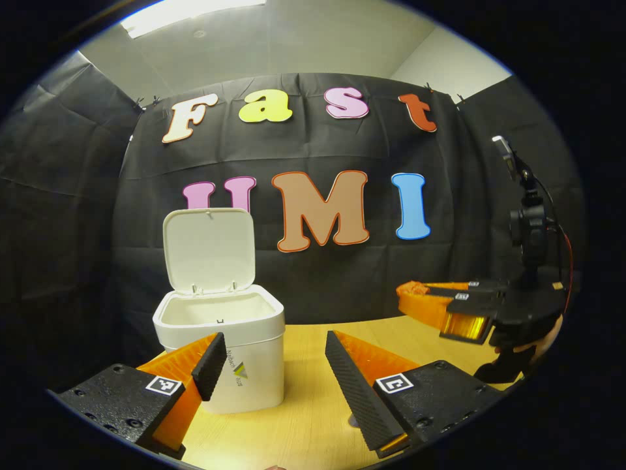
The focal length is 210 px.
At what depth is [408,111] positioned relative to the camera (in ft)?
2.269

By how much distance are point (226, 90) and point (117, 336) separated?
4.889ft

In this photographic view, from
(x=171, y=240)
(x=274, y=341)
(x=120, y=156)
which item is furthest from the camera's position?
(x=120, y=156)

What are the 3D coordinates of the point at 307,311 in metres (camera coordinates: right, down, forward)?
(-0.012, 0.330, 0.738)

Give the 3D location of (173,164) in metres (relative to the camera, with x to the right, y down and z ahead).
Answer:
(-0.568, -0.347, 0.672)

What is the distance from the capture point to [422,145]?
2.294 feet

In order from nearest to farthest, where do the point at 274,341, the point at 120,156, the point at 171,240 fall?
the point at 274,341, the point at 171,240, the point at 120,156

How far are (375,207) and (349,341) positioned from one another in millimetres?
649

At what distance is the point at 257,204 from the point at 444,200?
0.737 meters

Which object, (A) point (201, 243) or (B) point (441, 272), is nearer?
(A) point (201, 243)

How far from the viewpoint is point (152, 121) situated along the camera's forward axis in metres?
0.667

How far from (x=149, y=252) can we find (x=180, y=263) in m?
0.538

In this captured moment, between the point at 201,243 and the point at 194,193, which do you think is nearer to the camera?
the point at 201,243

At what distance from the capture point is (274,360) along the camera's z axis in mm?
269

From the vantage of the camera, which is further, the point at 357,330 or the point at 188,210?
the point at 357,330

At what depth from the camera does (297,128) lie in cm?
70.4

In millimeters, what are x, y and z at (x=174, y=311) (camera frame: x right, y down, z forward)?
(-253, 167, 298)

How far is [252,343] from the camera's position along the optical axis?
245 millimetres

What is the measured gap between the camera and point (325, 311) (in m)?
0.740

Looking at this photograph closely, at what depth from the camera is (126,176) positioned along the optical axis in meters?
0.650

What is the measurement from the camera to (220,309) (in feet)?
1.266

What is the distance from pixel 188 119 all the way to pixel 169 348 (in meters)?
1.012

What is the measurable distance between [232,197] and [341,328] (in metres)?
0.661
